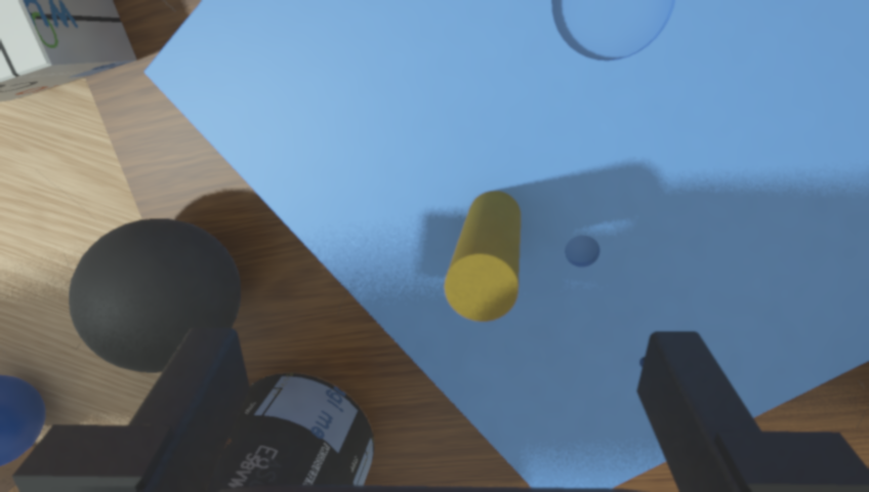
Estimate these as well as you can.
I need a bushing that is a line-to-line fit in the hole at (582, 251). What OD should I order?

roughly 1 centimetre

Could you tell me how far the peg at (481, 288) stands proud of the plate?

roughly 5 centimetres

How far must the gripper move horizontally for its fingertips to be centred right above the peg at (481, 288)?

roughly 2 centimetres

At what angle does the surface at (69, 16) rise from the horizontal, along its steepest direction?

roughly 90 deg

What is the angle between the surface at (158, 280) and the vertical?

roughly 40 deg

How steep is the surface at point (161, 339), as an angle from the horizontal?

roughly 36 deg

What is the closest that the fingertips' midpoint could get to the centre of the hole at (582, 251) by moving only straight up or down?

roughly 4 centimetres

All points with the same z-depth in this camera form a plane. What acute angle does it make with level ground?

roughly 22 deg

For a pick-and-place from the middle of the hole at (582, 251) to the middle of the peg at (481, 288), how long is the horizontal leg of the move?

roughly 3 centimetres

